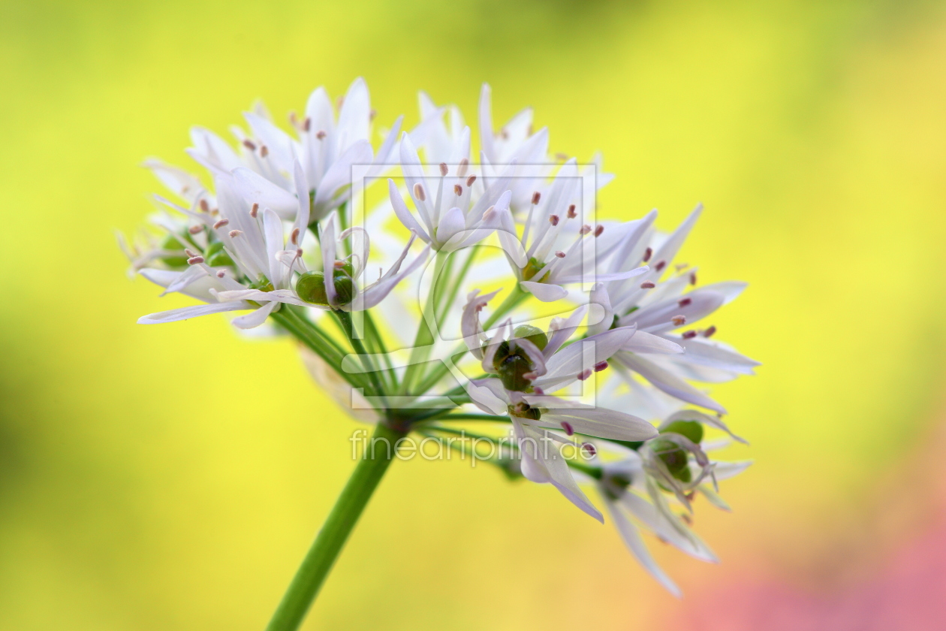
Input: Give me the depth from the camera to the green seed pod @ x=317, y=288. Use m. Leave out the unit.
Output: 0.076
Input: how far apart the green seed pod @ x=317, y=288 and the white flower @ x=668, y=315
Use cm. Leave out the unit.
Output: 2.7
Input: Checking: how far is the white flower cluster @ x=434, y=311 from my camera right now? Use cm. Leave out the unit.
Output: 8.6
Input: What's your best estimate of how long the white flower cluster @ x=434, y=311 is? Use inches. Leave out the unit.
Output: 2.0
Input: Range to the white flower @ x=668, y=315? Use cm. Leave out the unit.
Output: 8.3
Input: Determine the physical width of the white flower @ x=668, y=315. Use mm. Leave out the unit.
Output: 15
